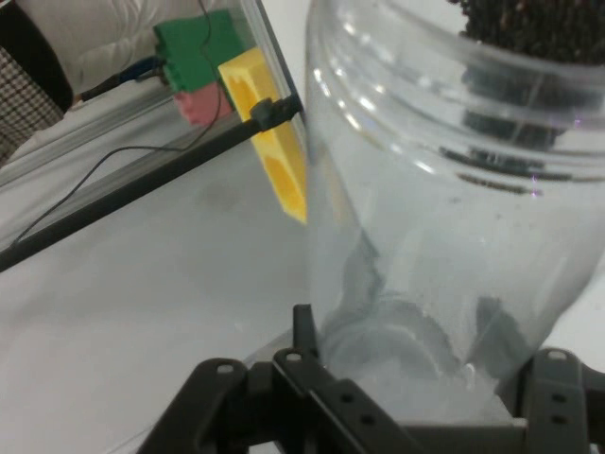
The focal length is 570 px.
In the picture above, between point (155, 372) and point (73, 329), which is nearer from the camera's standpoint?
point (155, 372)

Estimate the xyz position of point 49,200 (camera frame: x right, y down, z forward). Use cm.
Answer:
(-97.7, -10.1, 222.8)

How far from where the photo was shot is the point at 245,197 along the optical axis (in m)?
1.609

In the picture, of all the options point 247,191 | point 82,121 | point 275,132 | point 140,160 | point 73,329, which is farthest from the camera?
point 82,121

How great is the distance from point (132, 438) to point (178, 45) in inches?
57.93

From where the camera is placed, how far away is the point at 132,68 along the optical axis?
248.6cm

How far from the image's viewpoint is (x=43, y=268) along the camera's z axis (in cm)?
166.5

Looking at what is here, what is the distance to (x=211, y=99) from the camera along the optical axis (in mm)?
2150

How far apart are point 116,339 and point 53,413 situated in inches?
7.67

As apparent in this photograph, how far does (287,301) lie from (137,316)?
1.229 feet

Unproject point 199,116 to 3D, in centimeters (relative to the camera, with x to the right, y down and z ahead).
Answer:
(-38.5, -41.3, 214.6)

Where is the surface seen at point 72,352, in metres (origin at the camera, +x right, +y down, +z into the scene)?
(-0.500, 0.273, 1.254)

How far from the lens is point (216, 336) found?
3.690 ft

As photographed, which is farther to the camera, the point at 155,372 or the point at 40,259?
the point at 40,259

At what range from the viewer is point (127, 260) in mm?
1528

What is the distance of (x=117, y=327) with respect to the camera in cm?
127.6

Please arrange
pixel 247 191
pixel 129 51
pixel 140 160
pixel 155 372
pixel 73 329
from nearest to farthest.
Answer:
pixel 155 372, pixel 73 329, pixel 247 191, pixel 129 51, pixel 140 160

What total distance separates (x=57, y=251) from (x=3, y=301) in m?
0.220

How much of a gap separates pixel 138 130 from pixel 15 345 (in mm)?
1490

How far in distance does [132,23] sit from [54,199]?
87.9 centimetres

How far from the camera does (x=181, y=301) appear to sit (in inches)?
50.24

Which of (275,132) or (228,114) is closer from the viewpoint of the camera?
(275,132)

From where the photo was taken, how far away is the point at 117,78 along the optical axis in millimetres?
2446
